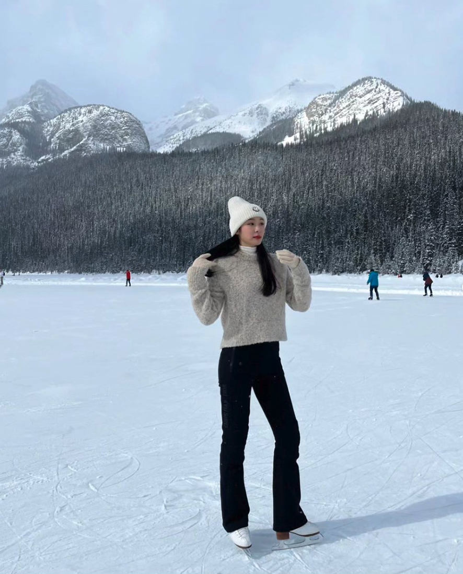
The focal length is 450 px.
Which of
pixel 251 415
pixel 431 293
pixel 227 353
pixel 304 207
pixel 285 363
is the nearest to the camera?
pixel 227 353

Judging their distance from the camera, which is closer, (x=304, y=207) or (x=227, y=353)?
(x=227, y=353)

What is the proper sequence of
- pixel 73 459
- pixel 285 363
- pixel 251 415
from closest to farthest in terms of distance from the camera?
1. pixel 73 459
2. pixel 251 415
3. pixel 285 363

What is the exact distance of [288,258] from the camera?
2420 millimetres

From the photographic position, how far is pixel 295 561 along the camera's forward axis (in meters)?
2.26

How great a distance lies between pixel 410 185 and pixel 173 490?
212 ft

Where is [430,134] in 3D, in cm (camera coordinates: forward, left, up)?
(7488, -3302, 2538)

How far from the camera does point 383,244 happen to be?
57.4m

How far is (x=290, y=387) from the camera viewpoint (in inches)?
218

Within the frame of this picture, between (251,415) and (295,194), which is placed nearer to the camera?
(251,415)

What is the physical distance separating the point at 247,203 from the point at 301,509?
1.77m

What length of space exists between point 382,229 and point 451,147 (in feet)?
54.7

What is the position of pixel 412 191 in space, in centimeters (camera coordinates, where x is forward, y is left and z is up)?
(5991, -2399, 1267)

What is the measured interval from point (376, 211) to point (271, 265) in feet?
205

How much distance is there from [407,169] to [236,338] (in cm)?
6893

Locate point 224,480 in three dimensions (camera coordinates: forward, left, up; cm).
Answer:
(246, 4, -105)

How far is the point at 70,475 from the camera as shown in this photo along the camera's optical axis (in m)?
3.20

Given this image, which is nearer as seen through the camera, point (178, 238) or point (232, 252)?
point (232, 252)

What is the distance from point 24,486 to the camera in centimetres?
304

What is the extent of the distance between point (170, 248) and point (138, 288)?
48.3m

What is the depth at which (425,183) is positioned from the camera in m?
58.8

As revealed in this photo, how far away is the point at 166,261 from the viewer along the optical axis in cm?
7888

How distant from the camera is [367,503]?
2.80 m
